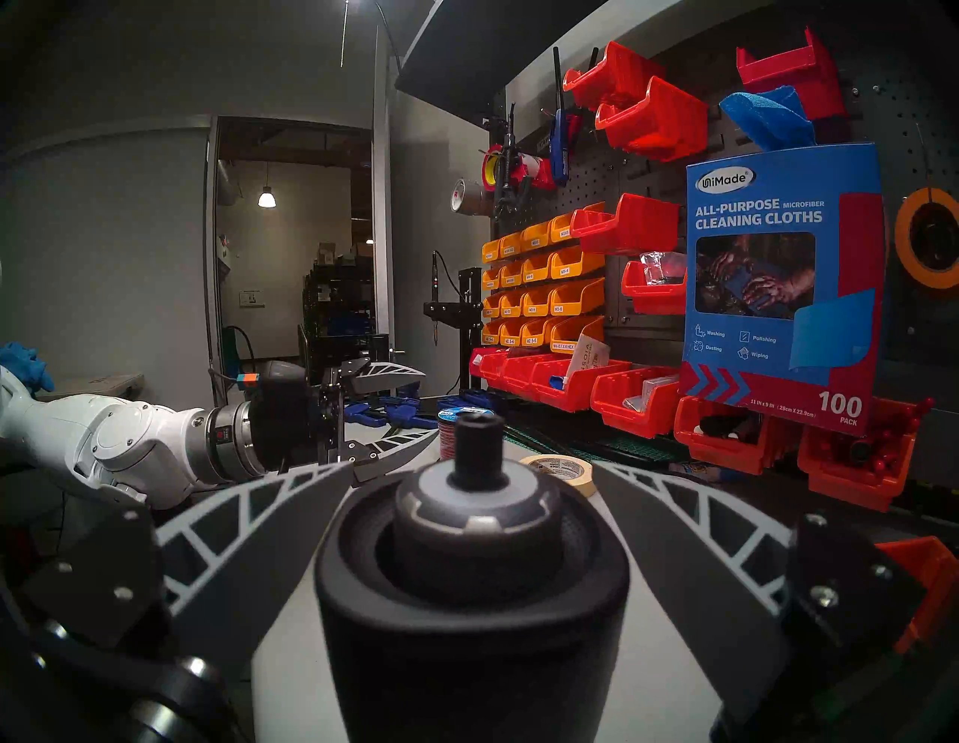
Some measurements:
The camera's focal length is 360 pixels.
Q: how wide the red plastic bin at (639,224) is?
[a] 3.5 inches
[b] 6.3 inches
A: [a]
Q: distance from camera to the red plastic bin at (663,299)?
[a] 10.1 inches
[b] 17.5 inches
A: [b]
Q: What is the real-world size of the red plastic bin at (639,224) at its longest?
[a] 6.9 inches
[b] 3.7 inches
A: [a]
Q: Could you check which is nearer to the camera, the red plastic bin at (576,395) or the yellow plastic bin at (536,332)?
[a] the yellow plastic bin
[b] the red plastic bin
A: [b]
